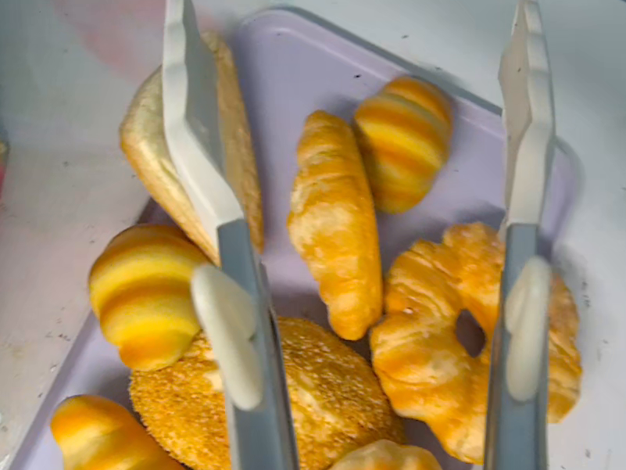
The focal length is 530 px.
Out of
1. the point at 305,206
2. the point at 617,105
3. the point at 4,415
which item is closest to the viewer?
the point at 305,206

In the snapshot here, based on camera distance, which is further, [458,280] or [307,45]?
[307,45]

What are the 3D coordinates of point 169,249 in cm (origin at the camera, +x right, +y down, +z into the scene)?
(-8.0, 1.0, 32.1)

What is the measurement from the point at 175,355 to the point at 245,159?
0.129 m

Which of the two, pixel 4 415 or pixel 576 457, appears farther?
pixel 4 415

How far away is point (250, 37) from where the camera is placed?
1.383ft

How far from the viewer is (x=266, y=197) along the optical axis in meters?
0.389

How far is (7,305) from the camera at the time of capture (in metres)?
0.380

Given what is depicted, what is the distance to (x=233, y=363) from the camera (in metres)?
0.083

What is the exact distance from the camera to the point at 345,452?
29.7cm

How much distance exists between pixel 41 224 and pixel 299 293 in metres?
0.181

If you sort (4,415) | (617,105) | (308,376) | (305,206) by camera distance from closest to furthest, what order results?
(308,376)
(305,206)
(4,415)
(617,105)

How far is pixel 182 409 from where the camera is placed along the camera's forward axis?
308mm

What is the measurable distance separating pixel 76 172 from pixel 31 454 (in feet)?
0.582

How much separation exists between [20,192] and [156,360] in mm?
169

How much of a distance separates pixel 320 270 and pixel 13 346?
211mm

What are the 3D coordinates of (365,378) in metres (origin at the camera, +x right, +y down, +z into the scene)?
(0.033, 0.084, 0.318)

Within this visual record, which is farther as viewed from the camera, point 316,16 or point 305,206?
point 316,16

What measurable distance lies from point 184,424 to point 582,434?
0.266m

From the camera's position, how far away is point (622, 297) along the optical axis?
362 millimetres

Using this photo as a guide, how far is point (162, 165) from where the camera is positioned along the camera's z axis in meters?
0.313

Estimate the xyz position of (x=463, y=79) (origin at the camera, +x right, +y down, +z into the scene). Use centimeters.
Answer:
(11.8, -11.0, 41.0)

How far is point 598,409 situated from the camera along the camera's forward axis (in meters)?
0.343
